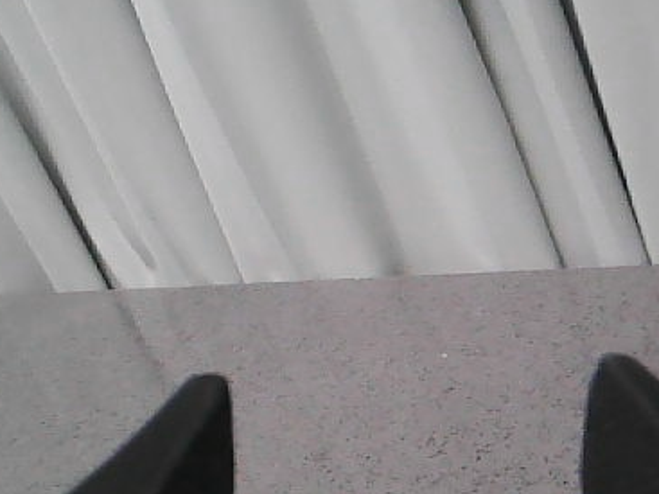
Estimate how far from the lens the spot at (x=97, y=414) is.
About 0.801 metres
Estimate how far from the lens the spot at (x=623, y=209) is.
About 0.662 metres
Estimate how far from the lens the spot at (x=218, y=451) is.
About 0.105 metres
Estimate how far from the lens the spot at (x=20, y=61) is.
About 0.959 metres
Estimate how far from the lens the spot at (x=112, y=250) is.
About 1.056 metres
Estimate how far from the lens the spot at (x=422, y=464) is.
About 0.559 metres
